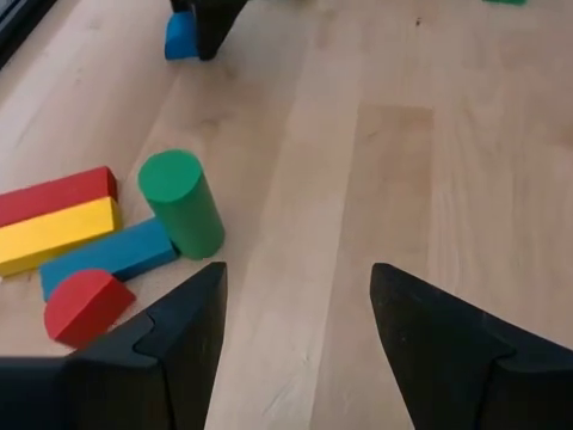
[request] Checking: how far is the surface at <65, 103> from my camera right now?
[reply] 28.7 cm
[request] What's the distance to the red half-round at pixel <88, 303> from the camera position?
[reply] 17.8 cm
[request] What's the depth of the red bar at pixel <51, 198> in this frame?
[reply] 22.5 cm
